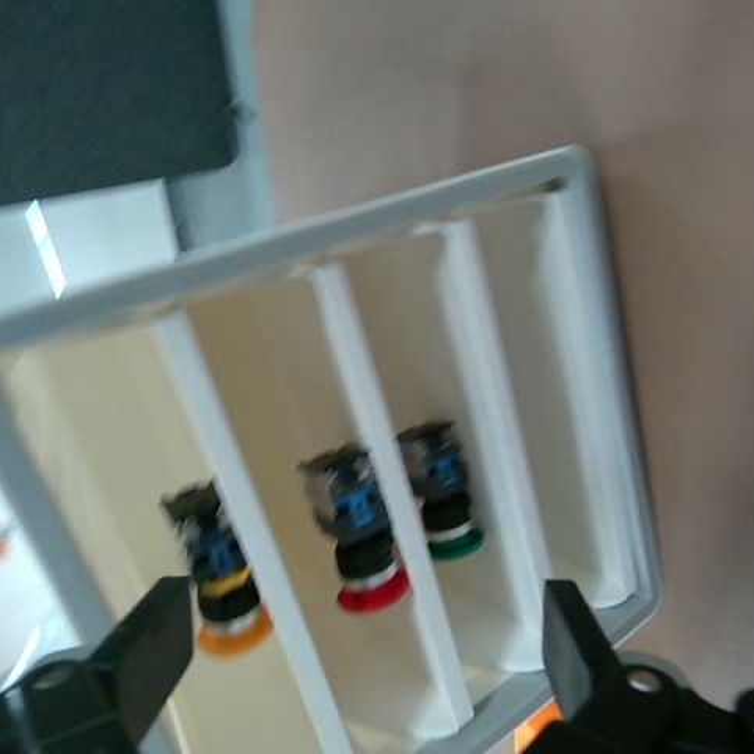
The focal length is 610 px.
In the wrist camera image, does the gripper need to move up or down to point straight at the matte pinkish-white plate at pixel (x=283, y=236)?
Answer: Not in this picture.
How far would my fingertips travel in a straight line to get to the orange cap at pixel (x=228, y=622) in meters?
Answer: Roughly 0.136 m.
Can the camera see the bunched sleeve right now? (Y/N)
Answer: N.
